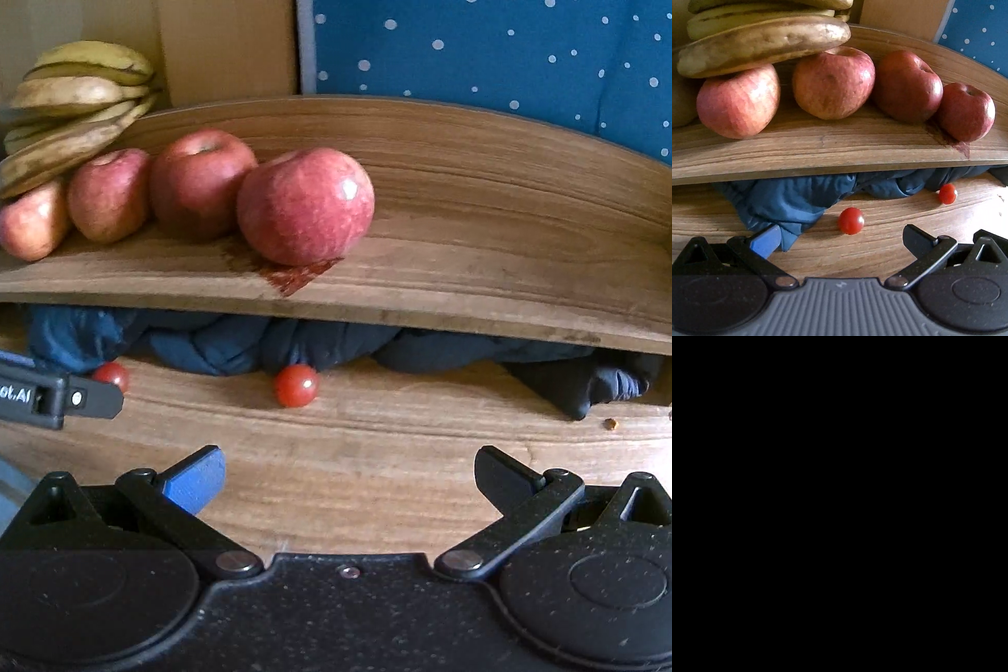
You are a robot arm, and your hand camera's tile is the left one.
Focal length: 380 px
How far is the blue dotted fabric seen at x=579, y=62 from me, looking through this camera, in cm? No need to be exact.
Its depth is about 16 centimeters.
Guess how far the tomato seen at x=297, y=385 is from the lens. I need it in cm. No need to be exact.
I'd estimate 21 centimeters.
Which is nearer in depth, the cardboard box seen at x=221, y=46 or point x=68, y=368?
That would be the cardboard box seen at x=221, y=46.
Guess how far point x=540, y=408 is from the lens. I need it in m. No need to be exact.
Close to 0.21 meters.
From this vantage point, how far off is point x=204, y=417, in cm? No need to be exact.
22 centimeters or so.
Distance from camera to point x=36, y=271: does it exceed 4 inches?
Yes.
